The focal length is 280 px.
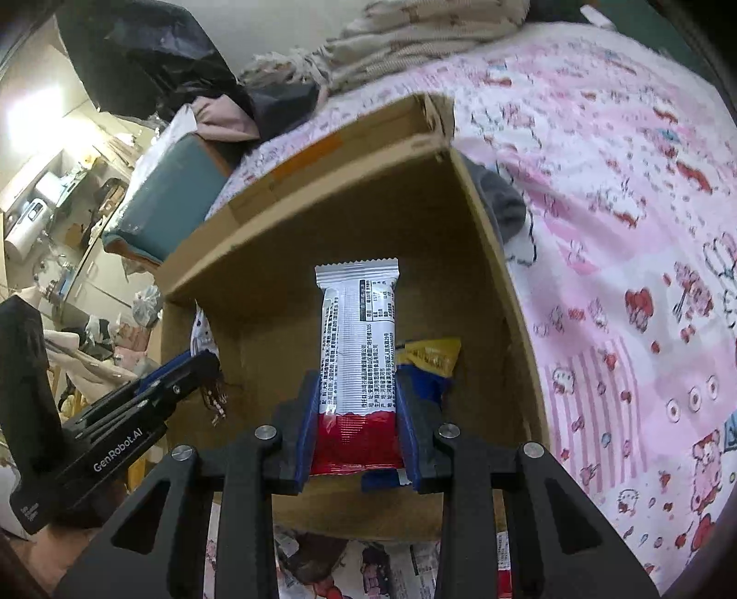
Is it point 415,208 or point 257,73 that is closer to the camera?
point 415,208

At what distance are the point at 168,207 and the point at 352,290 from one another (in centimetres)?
62.8

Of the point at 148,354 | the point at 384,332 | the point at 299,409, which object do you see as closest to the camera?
the point at 299,409

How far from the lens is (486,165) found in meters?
0.263

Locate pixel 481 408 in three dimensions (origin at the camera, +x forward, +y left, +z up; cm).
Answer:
(17.8, -8.8, -7.1)

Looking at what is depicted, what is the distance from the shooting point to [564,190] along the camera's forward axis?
0.200m

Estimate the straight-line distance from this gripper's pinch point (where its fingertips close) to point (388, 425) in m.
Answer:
0.032

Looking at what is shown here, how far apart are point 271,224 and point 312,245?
1.49 inches

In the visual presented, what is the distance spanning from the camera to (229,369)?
0.947 feet

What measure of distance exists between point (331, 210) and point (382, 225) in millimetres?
39

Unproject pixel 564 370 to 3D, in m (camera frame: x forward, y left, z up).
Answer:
(0.160, -0.149, -0.045)

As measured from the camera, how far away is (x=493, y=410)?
173 mm

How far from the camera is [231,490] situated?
0.169ft

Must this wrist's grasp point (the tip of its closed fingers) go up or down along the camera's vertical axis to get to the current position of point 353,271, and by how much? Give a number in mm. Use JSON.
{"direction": "up", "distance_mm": 53}

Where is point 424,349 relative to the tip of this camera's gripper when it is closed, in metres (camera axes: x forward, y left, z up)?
(0.063, -0.046, 0.007)

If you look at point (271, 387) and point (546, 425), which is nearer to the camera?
point (546, 425)

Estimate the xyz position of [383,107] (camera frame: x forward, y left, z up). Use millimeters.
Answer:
(253, -28, 217)

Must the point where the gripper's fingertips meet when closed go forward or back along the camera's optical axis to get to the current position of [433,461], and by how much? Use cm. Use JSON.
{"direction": "back", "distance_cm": 6.2}

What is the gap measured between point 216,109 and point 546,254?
3.293ft

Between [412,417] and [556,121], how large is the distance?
15.42 inches

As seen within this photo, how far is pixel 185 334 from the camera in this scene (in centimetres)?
24.9

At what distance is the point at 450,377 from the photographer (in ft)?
0.609

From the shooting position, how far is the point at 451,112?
0.120m

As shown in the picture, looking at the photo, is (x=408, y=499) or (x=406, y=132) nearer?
(x=408, y=499)

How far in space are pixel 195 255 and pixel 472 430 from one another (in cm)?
32.7

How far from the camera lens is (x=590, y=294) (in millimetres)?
160

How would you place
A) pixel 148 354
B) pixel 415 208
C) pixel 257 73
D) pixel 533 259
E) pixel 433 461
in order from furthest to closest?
pixel 148 354
pixel 257 73
pixel 533 259
pixel 415 208
pixel 433 461
